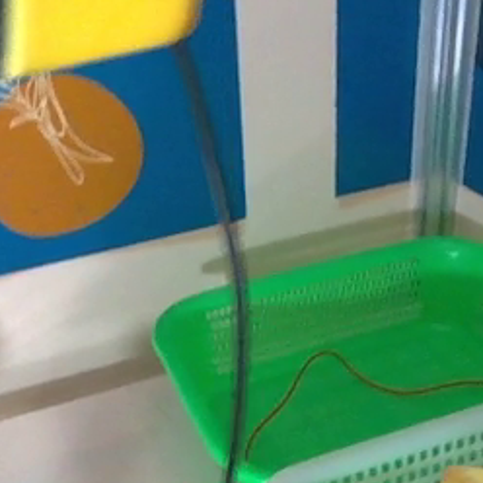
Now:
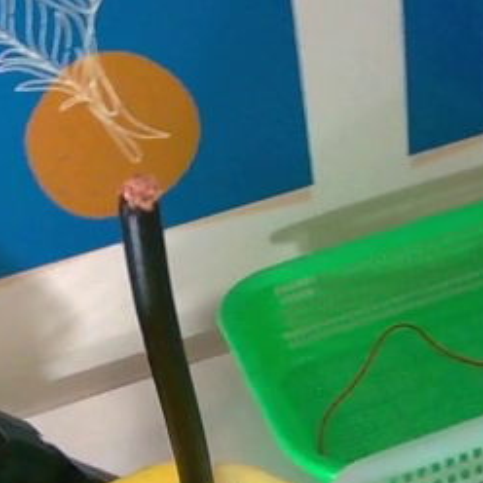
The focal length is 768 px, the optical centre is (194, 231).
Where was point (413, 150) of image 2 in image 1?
[340, 193]
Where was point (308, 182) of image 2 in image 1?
[241, 215]
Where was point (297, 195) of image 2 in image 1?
[230, 228]
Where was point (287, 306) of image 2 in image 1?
[217, 331]
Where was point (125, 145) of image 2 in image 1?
[69, 165]
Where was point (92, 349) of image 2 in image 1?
[22, 369]
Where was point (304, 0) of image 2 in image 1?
[248, 43]
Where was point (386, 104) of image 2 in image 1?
[317, 146]
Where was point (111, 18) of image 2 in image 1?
hidden
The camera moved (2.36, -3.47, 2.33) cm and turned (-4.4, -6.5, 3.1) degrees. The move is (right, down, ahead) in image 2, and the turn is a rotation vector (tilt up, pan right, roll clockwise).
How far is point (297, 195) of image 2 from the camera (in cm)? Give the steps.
In image 1: (230, 228)
Lens distortion: small
With the camera's turn undone = (230, 228) rotated by (4.4, 6.5, -3.1) degrees = (317, 164)
Shift in y = 164 − 195 = -31 px
Pixels from centre = 164 − 231 = -67 px
Depth = (focal length × move down − pixels from centre × move ahead) ÷ shift = (768 × (-3.47) − (-67) × 2.33) ÷ (-31) = (-2664.96 − (-156.11)) ÷ (-31) = -2508.85 ÷ (-31) = 80.9 cm
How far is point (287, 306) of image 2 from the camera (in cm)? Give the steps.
In image 1: (217, 331)
Lens distortion: small
With the camera's turn undone = (217, 331) rotated by (4.4, 6.5, -3.1) degrees = (308, 268)
Shift in y = 268 − 306 = -38 px
Pixels from centre = 268 − 231 = 37 px
Depth = (focal length × move down − pixels from centre × move ahead) ÷ shift = (768 × (-3.47) − 37 × 2.33) ÷ (-38) = (-2664.96 − 86.21) ÷ (-38) = -2751.17 ÷ (-38) = 72.4 cm
